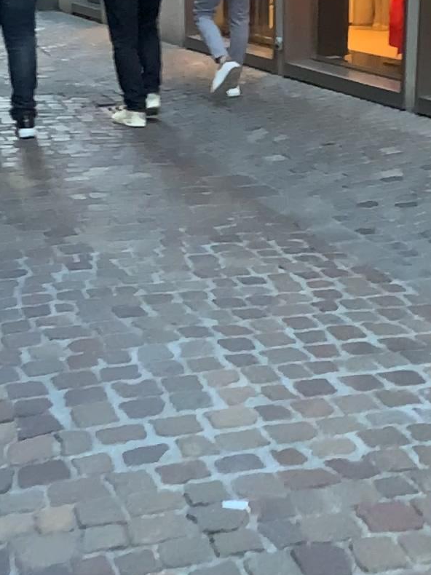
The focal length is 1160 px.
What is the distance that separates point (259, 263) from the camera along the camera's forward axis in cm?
406

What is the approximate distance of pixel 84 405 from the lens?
2888 millimetres

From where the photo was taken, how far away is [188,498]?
7.93 ft

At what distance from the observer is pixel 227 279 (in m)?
3.87

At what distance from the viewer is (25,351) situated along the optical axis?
10.7 feet

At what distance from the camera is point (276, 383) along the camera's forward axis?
118 inches

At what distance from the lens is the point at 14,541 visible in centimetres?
228
